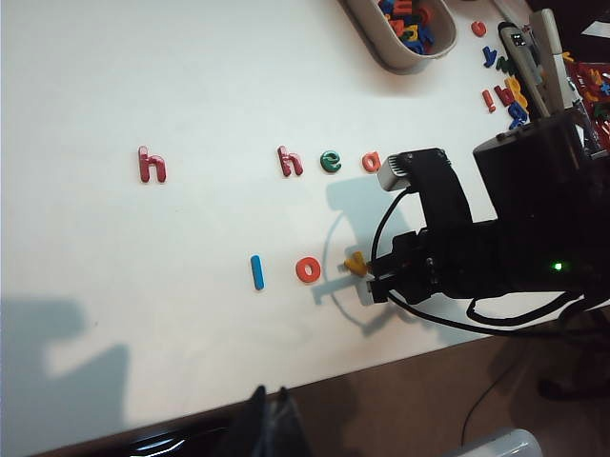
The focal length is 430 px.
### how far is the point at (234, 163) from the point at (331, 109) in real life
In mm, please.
Around 137 millimeters, point to point.

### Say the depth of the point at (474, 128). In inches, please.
Maybe 22.8 inches.

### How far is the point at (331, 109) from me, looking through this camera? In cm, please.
Roughly 48.8 centimeters from the viewpoint.

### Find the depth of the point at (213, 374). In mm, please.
Close to 360 millimeters.

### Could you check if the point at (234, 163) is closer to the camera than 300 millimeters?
No.

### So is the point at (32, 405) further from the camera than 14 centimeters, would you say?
Yes.

